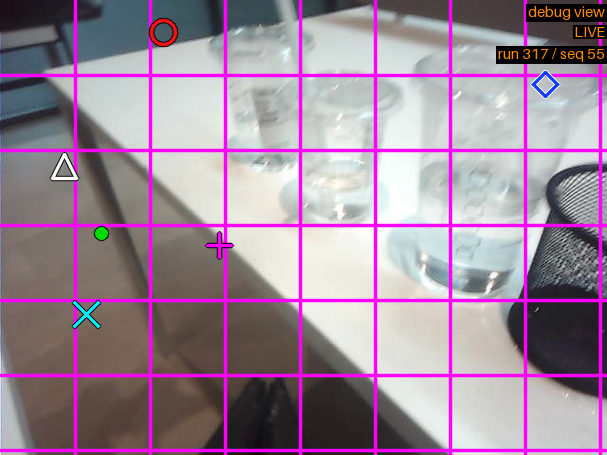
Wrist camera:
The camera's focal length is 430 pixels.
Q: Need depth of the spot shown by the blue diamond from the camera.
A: 0.21 m
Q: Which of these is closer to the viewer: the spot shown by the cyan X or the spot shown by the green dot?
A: the spot shown by the cyan X
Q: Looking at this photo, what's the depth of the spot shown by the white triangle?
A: 2.15 m
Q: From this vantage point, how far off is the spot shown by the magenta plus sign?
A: 0.36 m
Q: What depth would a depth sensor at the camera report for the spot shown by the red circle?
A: 2.78 m
